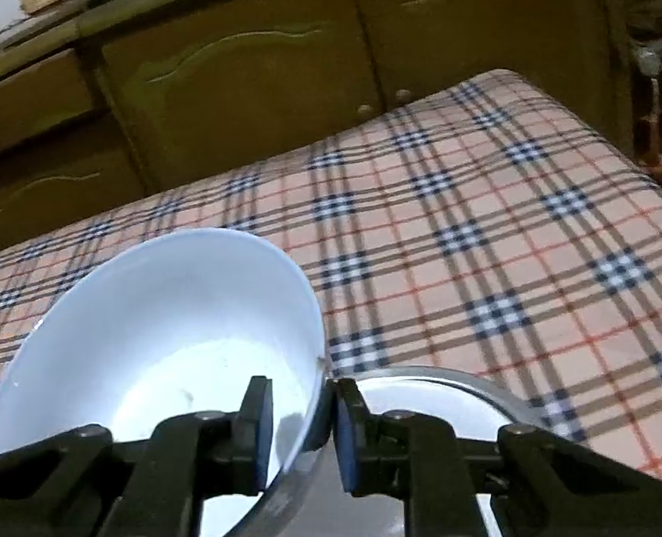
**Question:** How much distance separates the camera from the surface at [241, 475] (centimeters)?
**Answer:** The surface at [241, 475] sits 9.1 centimetres from the camera.

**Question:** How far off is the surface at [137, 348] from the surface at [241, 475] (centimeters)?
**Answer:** The Euclidean distance from the surface at [241, 475] to the surface at [137, 348] measures 11.5 centimetres.

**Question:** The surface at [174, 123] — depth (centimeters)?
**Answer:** The surface at [174, 123] lies at roughly 76.4 centimetres from the camera.

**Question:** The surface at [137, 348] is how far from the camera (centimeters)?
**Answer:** The estimated depth of the surface at [137, 348] from the camera is 19.3 centimetres.

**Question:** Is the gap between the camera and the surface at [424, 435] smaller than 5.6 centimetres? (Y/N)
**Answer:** N

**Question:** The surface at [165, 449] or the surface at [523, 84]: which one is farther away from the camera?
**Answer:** Ranking the surface at [165, 449] and the surface at [523, 84] by depth, the farther comes out as the surface at [523, 84].

